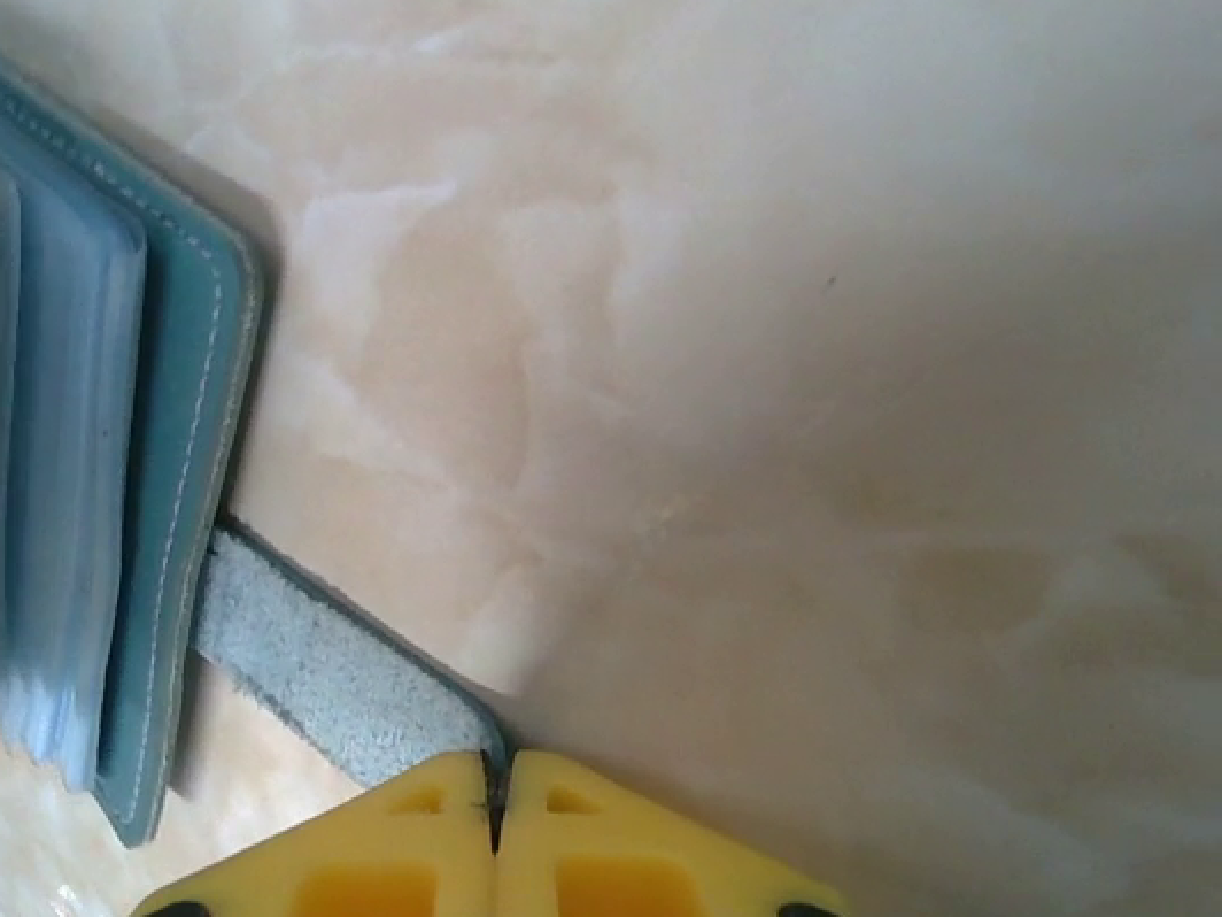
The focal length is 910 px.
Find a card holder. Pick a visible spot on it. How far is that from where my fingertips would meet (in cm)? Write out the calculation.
Where the fingertips would meet: pixel (500, 804), depth ≈ 9.3 cm
Card holder: pixel (47, 316), depth ≈ 10.5 cm
Ahead = object depth − fingertip depth = 10.5 − 9.3 = 1.2 cm
Right of the fingertips ≈ -5.3 cm
Down from the fingertips ≈ -5.2 cm
Total distance = √(ahead² + right² + down²) = √(1.2² + (-5.3)² + (-5.2)²) = 7.5 cm
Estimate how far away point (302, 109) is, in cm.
9.1
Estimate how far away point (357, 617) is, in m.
0.107
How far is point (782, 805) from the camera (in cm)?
7.8
